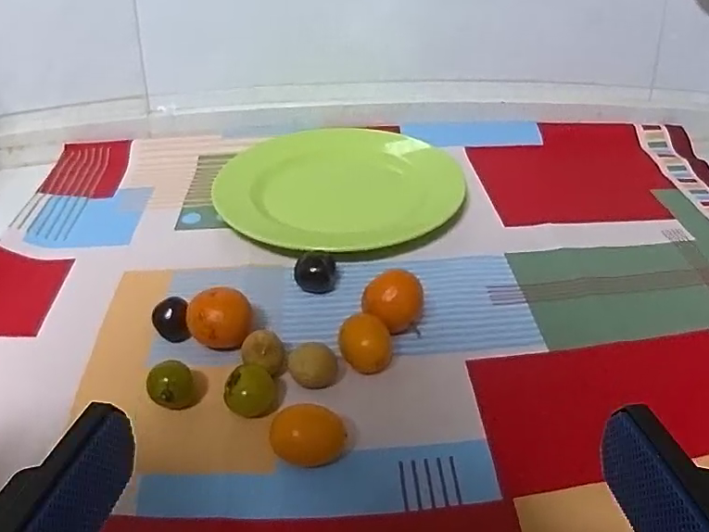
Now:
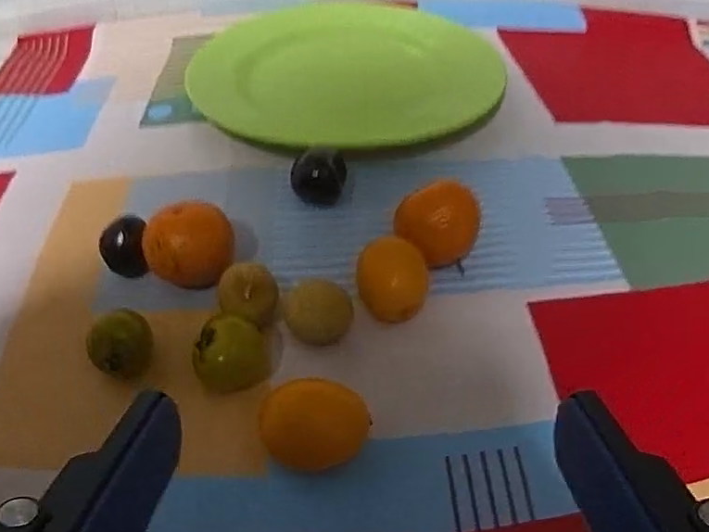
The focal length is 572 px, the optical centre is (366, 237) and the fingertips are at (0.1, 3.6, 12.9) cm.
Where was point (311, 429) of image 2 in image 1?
[305, 434]
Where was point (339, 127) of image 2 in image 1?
[332, 235]
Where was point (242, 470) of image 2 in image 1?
[258, 466]
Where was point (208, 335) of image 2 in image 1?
[235, 377]
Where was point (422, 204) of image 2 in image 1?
[377, 285]
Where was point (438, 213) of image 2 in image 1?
[388, 292]
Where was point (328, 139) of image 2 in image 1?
[323, 245]
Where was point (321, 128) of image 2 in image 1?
[317, 235]
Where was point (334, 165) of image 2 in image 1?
[326, 263]
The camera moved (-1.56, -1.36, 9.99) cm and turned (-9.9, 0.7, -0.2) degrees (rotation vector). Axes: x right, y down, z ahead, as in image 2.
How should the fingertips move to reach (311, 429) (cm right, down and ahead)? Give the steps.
Same point in image 1: (305, 434)
Lens distortion: small
Corrected for the turn = (305, 434) rotated by (9.9, -0.7, 0.2) degrees = (300, 329)
Shift in y = 329 - 429 = -100 px
Pixels from centre = 329 - 237 = 92 px
Depth = (focal length * move down - pixels from centre * move ahead) / shift = (572 * (-1.36) - 92 * 9.99) / (-100) = (-777.92 - 919.08) / (-100) = -1697 / (-100) = 17.0 cm
Right of the camera ~ -1.7 cm
Down from the camera ~ 6.0 cm
From the fingertips = (right, down, depth) - fingertips = (-1.7, 6.0, 17.0) - (0.1, 3.6, 12.9) = (-1.8, 2.4, 4.1) cm
Would closing now pinch that exact spot? no
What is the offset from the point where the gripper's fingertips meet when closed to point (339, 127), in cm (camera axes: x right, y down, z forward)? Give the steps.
Same point in image 1: (332, 235)
Lens distortion: small
Corrected for the turn = (332, 235) rotated by (9.9, -0.7, 0.2) degrees = (325, 135)
Shift in x = 325 - 339 = -14 px
Pixels from centre = 325 - 366 = -41 px
Depth = (focal length * move right - pixels from centre * move ahead) / shift = (572 * (-1.56) - (-41) * 9.99) / (-14) = (-892.32 - (-409.59)) / (-14) = -482.73 / (-14) = 34.5 cm
Right of the camera = (x - centre x) * depth / focal length = (339 - 366) * 34.5 / 572 = -1.6 cm
Down from the camera = (y - centre y) * depth / focal length = (127 - 237) * 34.5 / 572 = -6.6 cm
From the fingertips = (right, down, depth) - fingertips = (-1.6, -6.6, 34.5) - (0.1, 3.6, 12.9) = (-1.7, -10.2, 21.6) cm
Would closing now pinch that exact spot? no
